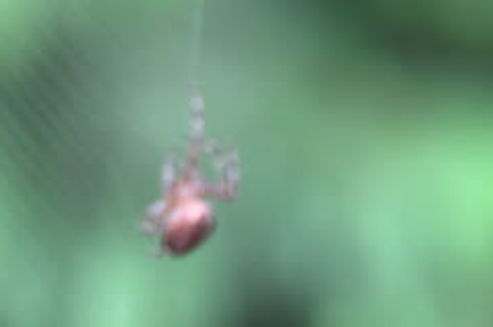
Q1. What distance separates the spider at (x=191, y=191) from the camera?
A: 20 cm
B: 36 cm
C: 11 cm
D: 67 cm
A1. A

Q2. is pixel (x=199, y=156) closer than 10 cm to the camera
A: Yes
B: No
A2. B

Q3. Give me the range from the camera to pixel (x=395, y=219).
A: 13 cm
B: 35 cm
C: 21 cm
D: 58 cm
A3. C

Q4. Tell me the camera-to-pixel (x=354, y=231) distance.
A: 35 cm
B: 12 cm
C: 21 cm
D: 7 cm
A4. C

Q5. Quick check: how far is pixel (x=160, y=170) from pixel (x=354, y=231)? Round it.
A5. 3 cm

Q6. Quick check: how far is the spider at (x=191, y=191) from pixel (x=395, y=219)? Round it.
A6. 3 cm

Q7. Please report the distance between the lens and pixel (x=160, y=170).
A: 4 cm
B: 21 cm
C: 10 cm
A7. B

